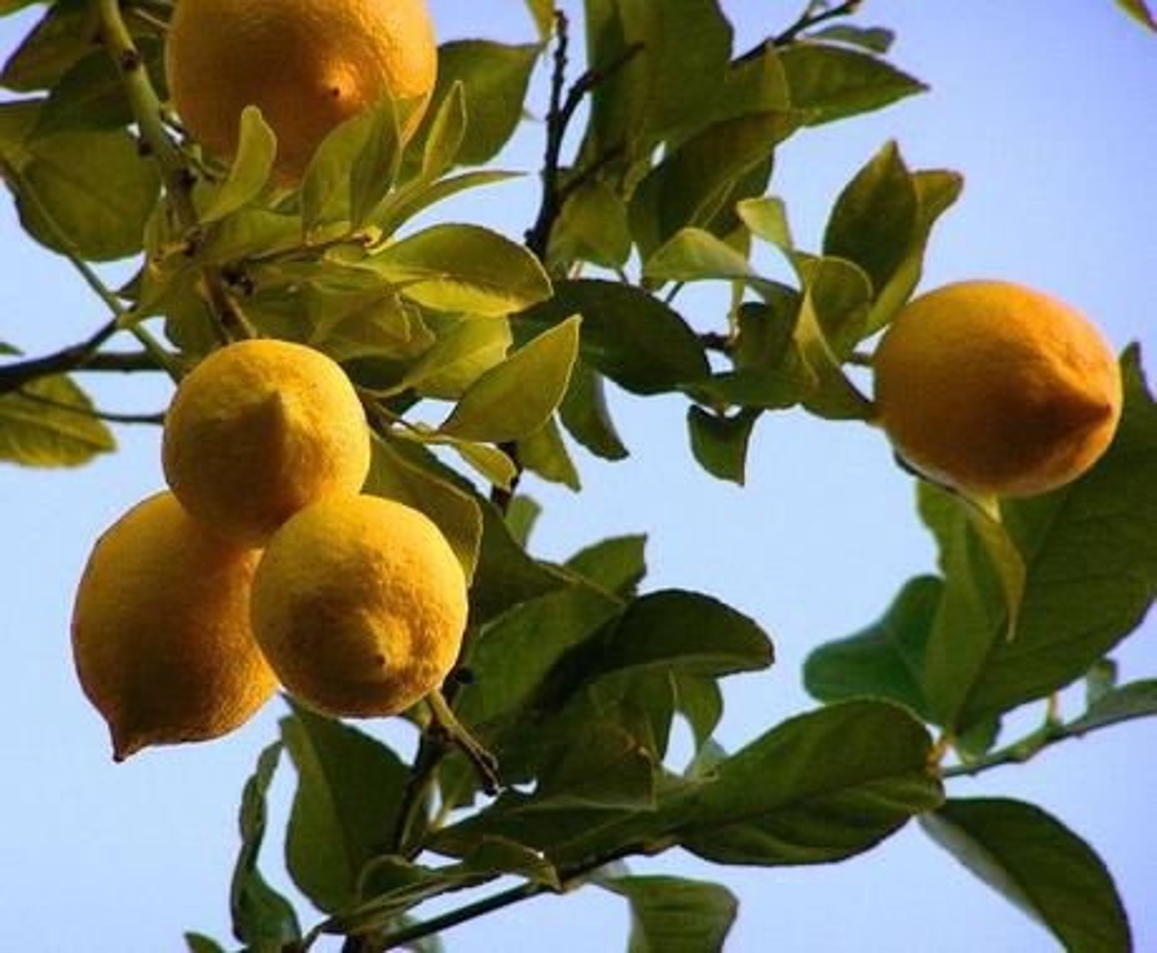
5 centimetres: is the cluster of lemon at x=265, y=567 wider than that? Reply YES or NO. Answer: YES.
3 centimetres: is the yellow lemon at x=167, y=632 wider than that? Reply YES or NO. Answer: YES.
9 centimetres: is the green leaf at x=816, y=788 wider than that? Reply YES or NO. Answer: NO.
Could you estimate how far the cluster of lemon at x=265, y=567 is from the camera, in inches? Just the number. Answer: 32.5
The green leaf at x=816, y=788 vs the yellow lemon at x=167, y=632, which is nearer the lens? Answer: yellow lemon
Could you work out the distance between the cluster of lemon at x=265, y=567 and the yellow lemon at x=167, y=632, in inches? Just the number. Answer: 1.9
